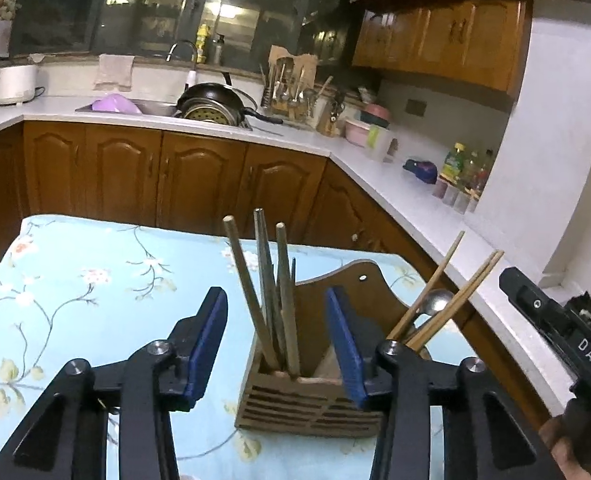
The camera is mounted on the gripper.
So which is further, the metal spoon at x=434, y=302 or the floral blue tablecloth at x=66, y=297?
The more distant is the floral blue tablecloth.

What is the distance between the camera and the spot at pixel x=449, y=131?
About 122.1 cm.

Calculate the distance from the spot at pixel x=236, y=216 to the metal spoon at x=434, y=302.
113.1 cm

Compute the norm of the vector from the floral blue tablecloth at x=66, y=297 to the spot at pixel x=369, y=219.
Approximately 83.7 cm.

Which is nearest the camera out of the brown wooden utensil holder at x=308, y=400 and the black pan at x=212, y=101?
The brown wooden utensil holder is closer to the camera.

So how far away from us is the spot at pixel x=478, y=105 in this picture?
Approximately 103.6 cm.

